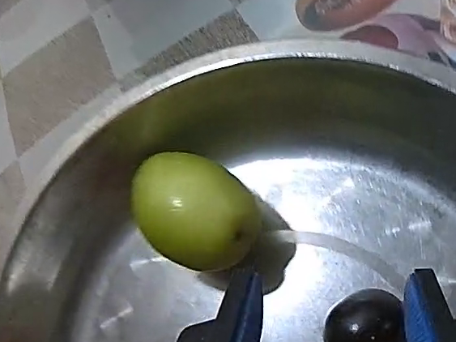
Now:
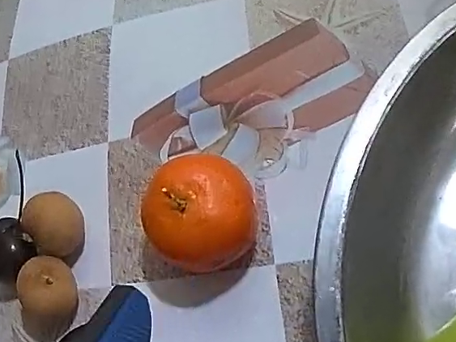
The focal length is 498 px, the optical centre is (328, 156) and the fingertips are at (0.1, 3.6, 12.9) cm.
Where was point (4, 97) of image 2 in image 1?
out of view
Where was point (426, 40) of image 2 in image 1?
[4, 254]
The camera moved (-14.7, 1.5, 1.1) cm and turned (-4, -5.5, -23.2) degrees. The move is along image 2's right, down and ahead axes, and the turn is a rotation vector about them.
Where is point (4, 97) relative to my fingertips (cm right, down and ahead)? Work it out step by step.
Same point in image 1: out of view, so can't triangulate
Estimated depth ≈ 21.4 cm
Right of the camera ≈ -16.6 cm
Down from the camera ≈ -3.0 cm
From the fingertips = (right, down, depth) − fingertips = (-16.6, -3.0, 21.4) − (0.1, 3.6, 12.9) = (-16.7, -6.6, 8.5) cm
If I closed now, would that point be between the fingertips? no
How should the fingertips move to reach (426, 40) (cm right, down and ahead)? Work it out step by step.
Same point in image 1: (4, 254)
Lens distortion: too large to triangulate
Estimated depth ≈ 16.3 cm
Right of the camera = (x − centre x) × depth / focal length = (426 − 328) × 16.3 / 498 = 3.2 cm
Down from the camera = (y − centre y) × depth / focal length = (40 − 156) × 16.3 / 498 = -3.8 cm
From the fingertips = (right, down, depth) − fingertips = (3.2, -3.8, 16.3) − (0.1, 3.6, 12.9) = (3.1, -7.4, 3.4) cm
If I closed now, would that point be between the fingertips? no
